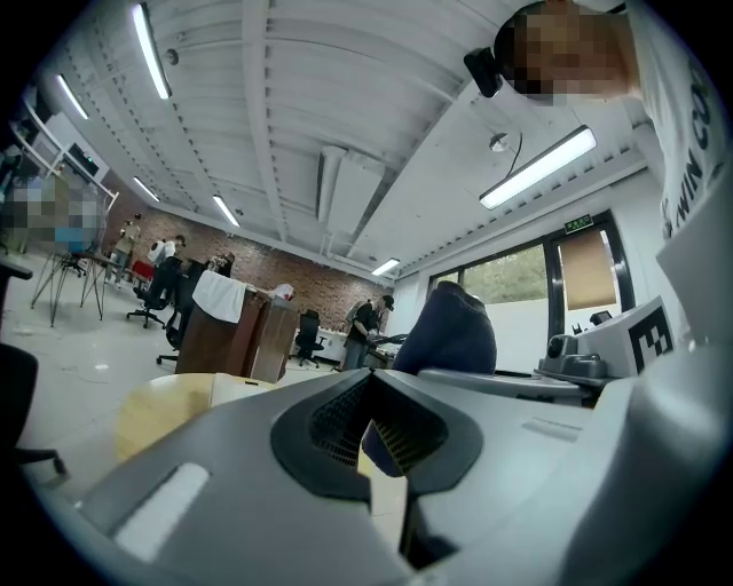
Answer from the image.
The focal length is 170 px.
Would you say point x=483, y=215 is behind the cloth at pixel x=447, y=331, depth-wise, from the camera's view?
Yes.

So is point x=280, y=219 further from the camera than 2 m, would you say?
Yes.

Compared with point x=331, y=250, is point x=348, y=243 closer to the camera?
Yes.

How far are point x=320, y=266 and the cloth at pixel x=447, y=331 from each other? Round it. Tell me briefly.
Roughly 4.7 m.

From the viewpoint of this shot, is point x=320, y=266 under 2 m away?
No.

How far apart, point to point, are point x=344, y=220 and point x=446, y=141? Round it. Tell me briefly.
About 1.8 m apart.

